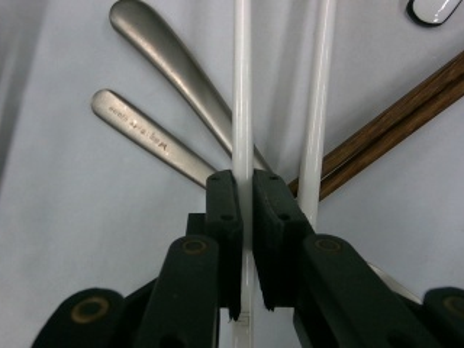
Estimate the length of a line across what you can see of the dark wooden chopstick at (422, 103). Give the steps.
Actual size ≈ 1.4 cm
Endpoints: (412, 89), (433, 117)
Apparent size = sqrt((433 - 412)^2 + (117 - 89)^2) = 35 px
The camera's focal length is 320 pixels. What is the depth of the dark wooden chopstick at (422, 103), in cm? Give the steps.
Distance from the camera = focal length * actual size / apparent size = 320 * 1.4 / 35 = 12.8 cm
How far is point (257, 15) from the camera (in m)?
0.133
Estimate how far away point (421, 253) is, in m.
0.142
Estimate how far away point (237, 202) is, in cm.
8.6
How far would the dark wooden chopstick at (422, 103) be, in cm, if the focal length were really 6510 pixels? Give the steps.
Distance from the camera = focal length * actual size / apparent size = 6510 * 1.4 / 35 = 260.4 cm
